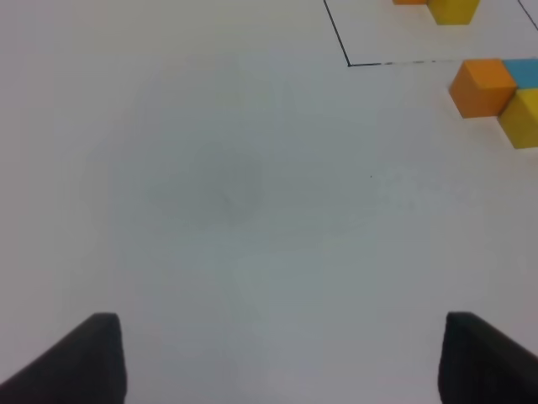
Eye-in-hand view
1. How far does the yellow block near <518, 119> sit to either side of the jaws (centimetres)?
Right 22.2 cm
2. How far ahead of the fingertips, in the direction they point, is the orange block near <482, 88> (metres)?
Approximately 0.366 m
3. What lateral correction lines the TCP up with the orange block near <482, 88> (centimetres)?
Right 18.8 cm
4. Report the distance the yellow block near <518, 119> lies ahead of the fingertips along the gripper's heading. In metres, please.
Approximately 0.359 m
